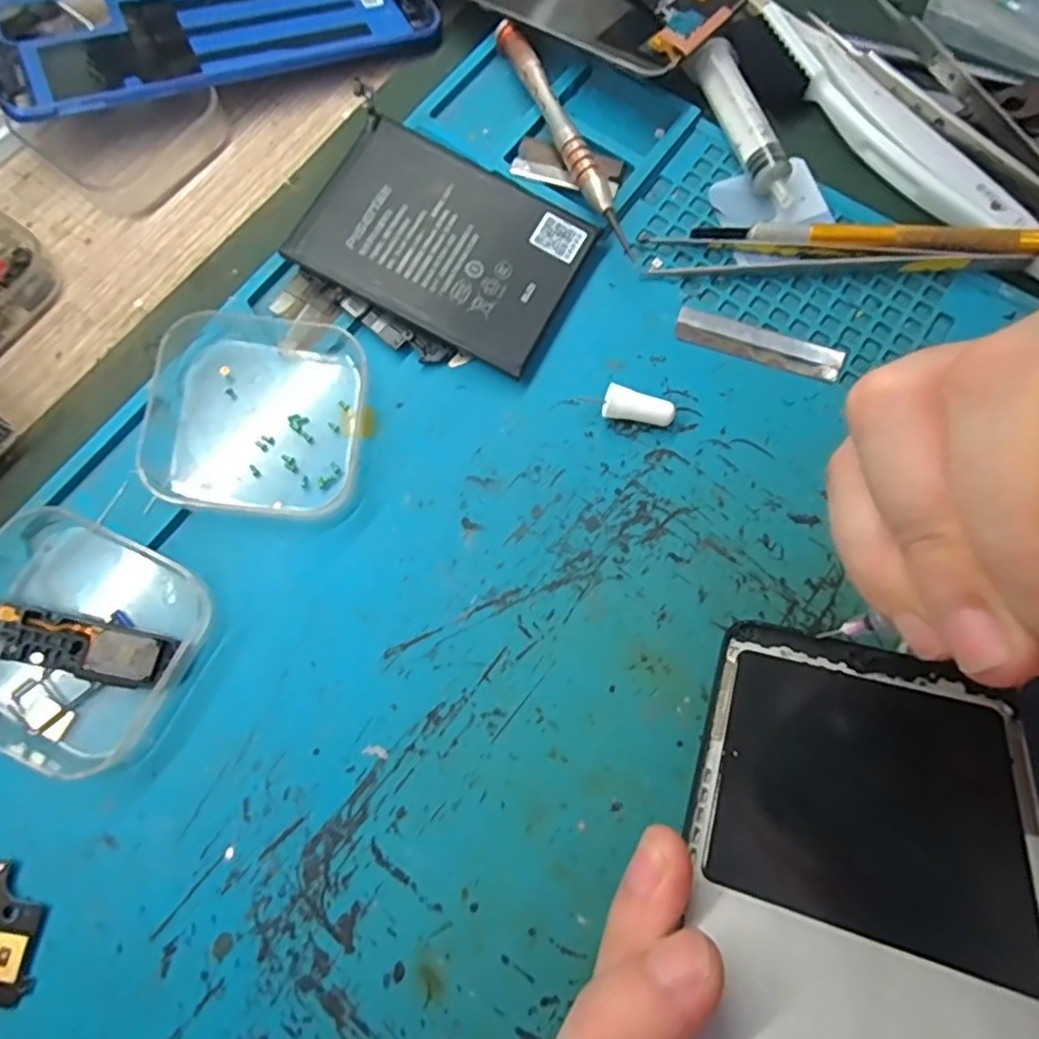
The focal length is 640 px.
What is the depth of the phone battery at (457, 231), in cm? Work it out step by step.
Edge pixels: (327, 182), (559, 307)
Physical size across the line of sight ≈ 9.0 cm
Size in pixels = √((559 - 327)² + (307 - 182)²) = 264 px
Distance = focal length · physical size / size in pixels = 640 · 9.0 / 264 = 21.8 cm
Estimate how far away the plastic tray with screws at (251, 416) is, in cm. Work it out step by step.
Edge pixels: (144, 416), (364, 416)
Physical size across the line of sight ≈ 7.0 cm
Size in pixels = 364 - 144 = 220 px
Distance = focal length · physical size / size in pixels = 640 · 7.0 / 220 = 20.4 cm
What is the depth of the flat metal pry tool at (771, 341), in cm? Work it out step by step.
Edge pixels: (676, 320), (841, 369)
Physical size across the line of sight ≈ 5.9 cm
Size in pixels = √((841 - 676)² + (369 - 320)²) = 172 px
Distance = focal length · physical size / size in pixels = 640 · 5.9 / 172 = 22.0 cm
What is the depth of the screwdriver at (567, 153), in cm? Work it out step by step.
Edge pixels: (500, 24), (636, 260)
Physical size across the line of sight ≈ 10.0 cm
Size in pixels = √((636 - 500)² + (260 - 24)²) = 272 px
Distance = focal length · physical size / size in pixels = 640 · 10.0 / 272 = 23.5 cm
